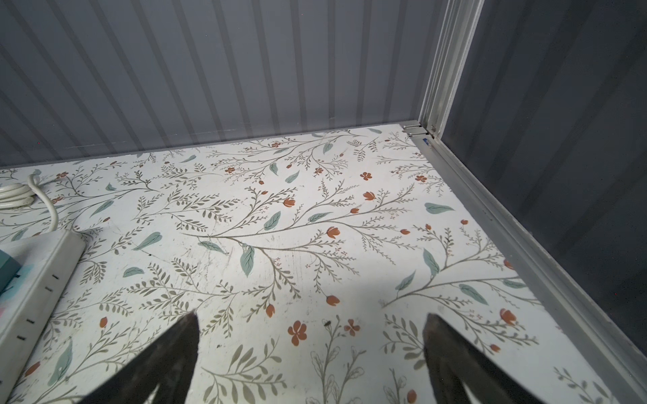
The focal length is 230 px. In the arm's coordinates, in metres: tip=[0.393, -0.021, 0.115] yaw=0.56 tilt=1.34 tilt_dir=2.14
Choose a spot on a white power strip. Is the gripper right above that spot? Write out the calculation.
White power strip: at (48, 254)
Where the gripper would land: (317, 391)
Offset right in the picture ~ -0.273 m
Offset up in the picture ~ 0.104 m
Picture right, in the arm's axes = (cos(yaw), sin(yaw)) = (cos(0.56), sin(0.56)) = (0.847, 0.531)
Picture up, in the arm's axes = (-sin(yaw), cos(yaw)) = (-0.531, 0.847)
Move = offset right * picture right + offset up * picture up = -0.273 * (0.847, 0.531) + 0.104 * (-0.531, 0.847) = (-0.286, -0.057) m
Target = tip + move = (0.393, -0.021) + (-0.286, -0.057) = (0.107, -0.078) m
Length of the move = sqrt((-0.286)**2 + (-0.057)**2) = 0.292 m
Lined up (within 0.02 m)? 0.292 >= 0.02, so no
